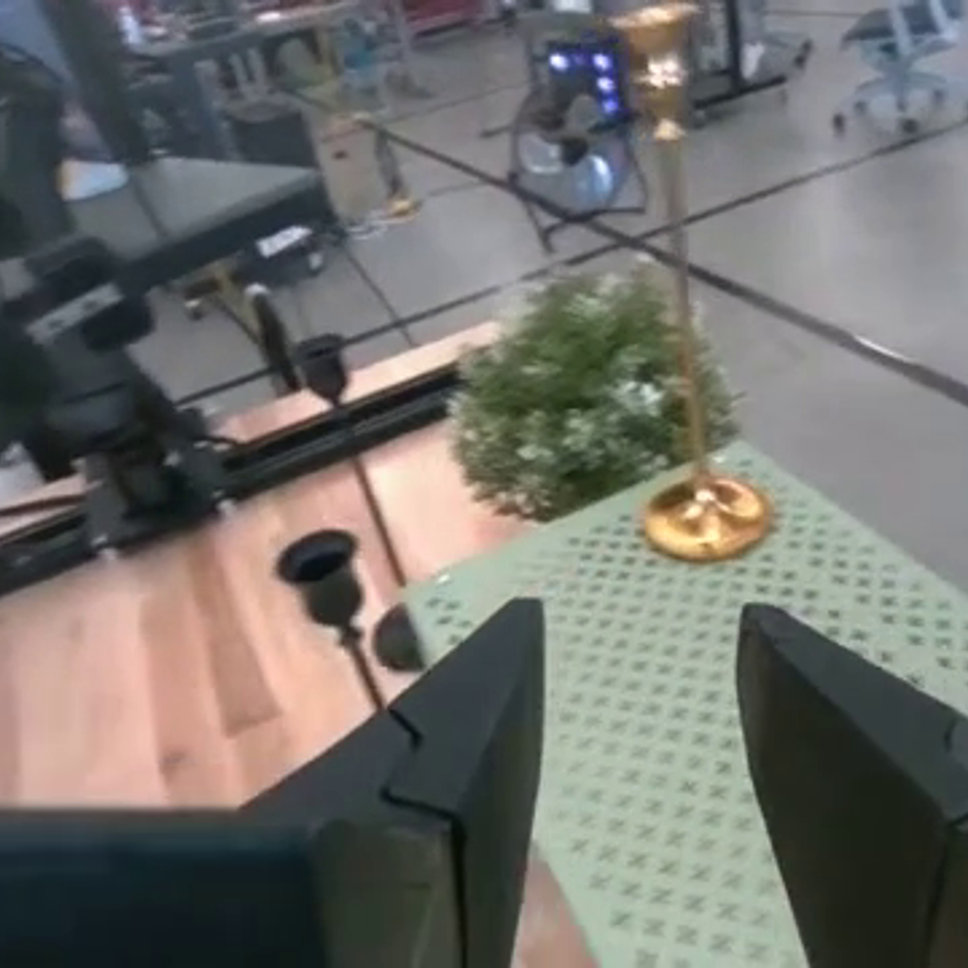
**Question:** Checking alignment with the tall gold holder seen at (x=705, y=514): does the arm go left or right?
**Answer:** right

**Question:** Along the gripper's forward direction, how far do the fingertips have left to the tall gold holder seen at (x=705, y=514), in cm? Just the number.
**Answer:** 31.3

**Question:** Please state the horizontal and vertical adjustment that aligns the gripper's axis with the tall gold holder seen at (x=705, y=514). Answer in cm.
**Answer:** right 6.2 / down 11.2

